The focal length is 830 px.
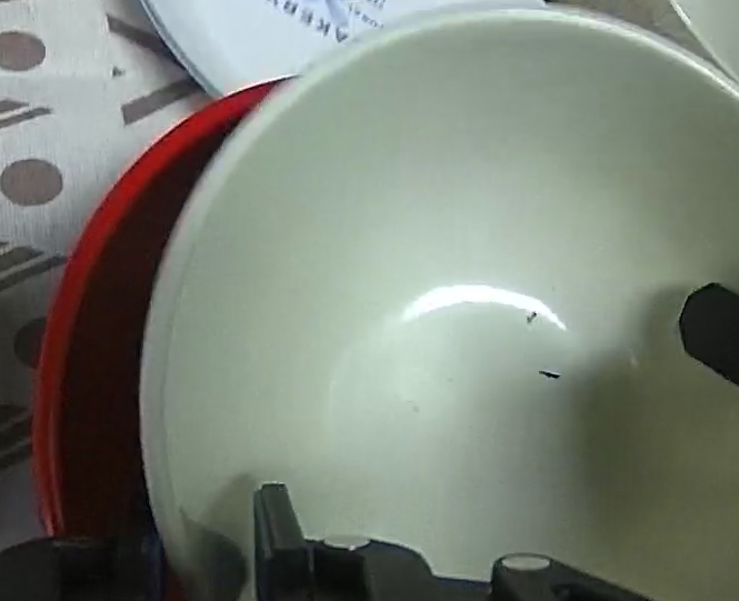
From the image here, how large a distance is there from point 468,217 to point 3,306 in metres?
0.12

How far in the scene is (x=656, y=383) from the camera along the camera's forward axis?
196 mm

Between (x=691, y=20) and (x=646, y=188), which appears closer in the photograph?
(x=646, y=188)

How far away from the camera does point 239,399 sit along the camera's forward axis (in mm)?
157

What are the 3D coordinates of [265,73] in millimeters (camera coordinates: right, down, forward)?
(-33, -75, 266)

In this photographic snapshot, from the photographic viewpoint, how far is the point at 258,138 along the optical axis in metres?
0.13

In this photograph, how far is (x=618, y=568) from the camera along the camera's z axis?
0.625 ft

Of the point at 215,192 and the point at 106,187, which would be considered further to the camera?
the point at 106,187

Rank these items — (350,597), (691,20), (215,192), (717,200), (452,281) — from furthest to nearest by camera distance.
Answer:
(691,20), (452,281), (717,200), (215,192), (350,597)

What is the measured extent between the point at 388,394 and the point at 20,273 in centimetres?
10.3

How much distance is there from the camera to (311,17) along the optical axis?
0.28 m

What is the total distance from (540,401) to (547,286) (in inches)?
1.13

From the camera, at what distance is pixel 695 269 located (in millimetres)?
181

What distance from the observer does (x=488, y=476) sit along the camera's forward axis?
19.8 cm

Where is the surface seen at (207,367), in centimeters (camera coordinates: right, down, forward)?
(-2.9, 1.2, 14.5)

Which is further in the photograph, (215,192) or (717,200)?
(717,200)

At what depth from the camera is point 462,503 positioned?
0.640ft

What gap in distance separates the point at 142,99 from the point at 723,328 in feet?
0.58

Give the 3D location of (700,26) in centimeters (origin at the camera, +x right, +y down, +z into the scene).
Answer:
(18.1, -14.3, 39.9)

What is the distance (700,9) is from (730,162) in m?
0.29

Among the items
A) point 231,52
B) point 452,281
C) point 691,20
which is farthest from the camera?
point 691,20

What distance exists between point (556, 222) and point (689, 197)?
32 mm

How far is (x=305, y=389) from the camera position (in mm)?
174
